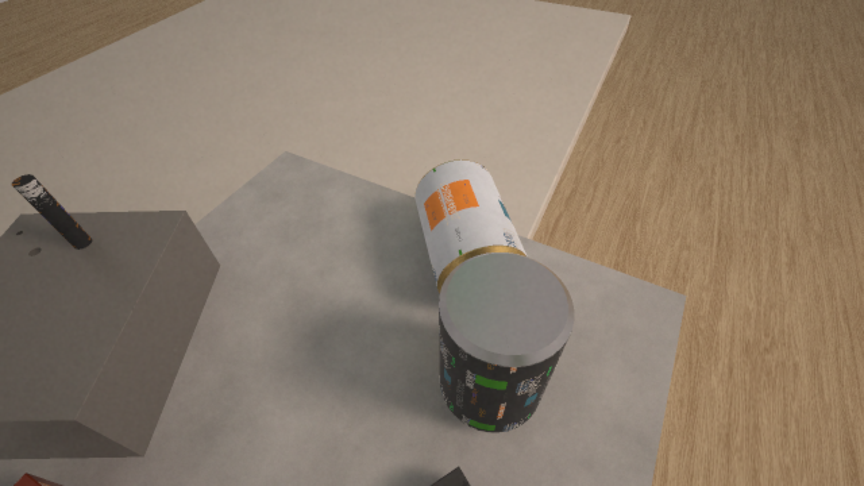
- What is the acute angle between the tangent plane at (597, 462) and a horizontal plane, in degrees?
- 0 deg
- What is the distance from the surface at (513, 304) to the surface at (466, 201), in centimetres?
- 12.6 cm
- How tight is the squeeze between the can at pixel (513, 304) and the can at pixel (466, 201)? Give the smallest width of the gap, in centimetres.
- 2.6 cm
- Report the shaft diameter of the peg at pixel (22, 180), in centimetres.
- 1.2 cm
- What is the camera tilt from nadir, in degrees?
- 41 deg
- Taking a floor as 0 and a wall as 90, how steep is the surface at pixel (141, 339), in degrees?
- 90 deg
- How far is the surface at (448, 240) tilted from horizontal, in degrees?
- 41 deg
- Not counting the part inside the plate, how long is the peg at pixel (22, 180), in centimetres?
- 6.1 cm
